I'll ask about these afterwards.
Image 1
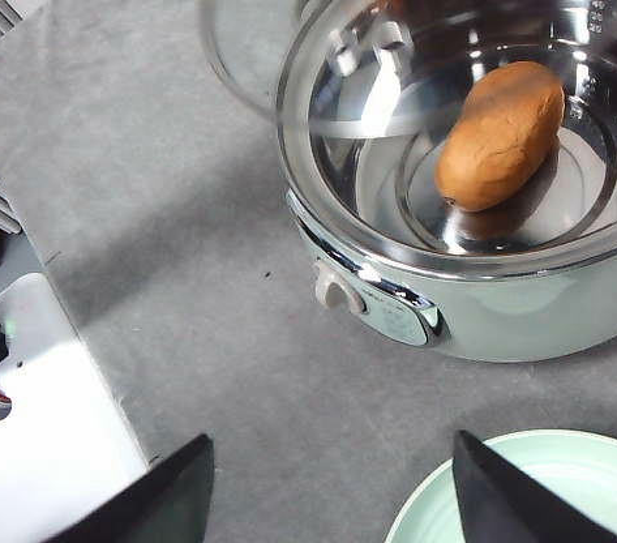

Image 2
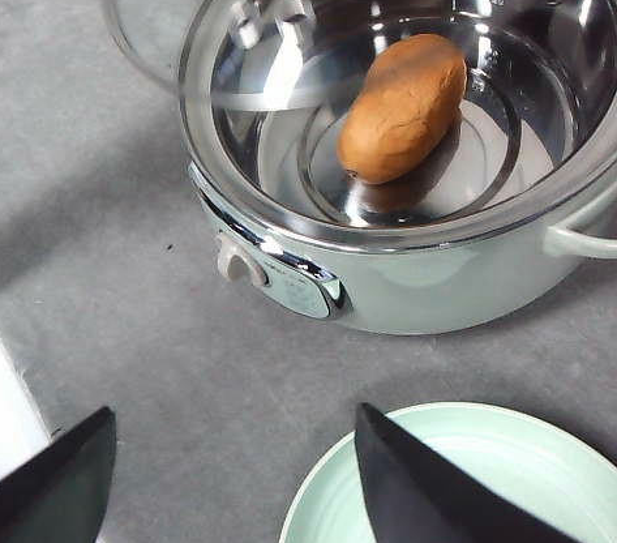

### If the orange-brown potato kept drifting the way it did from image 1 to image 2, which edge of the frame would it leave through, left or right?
left

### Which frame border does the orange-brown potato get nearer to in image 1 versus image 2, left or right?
right

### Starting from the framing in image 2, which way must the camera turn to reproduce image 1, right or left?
left

